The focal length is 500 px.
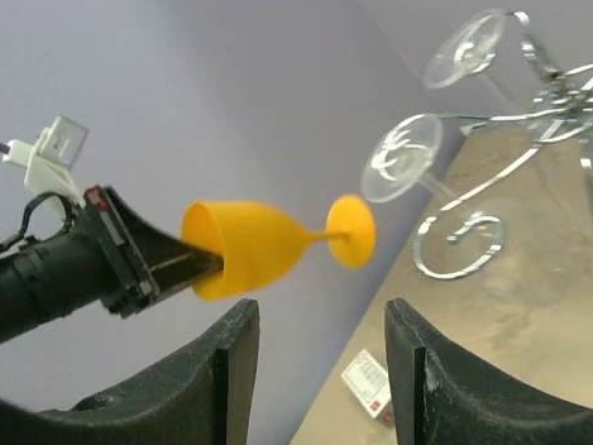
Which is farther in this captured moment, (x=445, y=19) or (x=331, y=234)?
(x=445, y=19)

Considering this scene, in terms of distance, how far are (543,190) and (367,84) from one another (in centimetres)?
36.4

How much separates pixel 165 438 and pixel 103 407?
1.4 centimetres

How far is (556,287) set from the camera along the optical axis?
58.5 cm

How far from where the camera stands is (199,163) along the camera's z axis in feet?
2.51

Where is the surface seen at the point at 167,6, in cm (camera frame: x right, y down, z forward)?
(-18.5, -31.0, 74.8)

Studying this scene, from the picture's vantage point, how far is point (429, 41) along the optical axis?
0.88 metres

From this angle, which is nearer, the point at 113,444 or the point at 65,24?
the point at 113,444

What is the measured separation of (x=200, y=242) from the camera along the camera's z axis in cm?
43.0

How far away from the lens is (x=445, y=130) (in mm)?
994

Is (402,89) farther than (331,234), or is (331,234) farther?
(402,89)

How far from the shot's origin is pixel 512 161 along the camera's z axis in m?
0.81

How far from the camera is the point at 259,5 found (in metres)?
0.81

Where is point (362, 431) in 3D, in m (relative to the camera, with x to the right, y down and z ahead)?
(0.092, 0.292, 0.671)

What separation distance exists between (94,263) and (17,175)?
360 mm

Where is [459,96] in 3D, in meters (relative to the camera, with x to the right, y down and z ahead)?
(0.312, -0.239, 0.947)

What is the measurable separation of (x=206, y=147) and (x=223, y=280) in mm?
406

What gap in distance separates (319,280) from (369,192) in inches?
20.98

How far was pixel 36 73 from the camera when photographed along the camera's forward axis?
0.67 metres

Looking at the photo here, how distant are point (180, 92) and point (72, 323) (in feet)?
1.18

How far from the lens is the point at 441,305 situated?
28.15 inches

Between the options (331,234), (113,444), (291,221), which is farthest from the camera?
(331,234)

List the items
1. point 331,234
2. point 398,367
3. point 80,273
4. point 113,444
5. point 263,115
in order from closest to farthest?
point 113,444, point 398,367, point 80,273, point 331,234, point 263,115
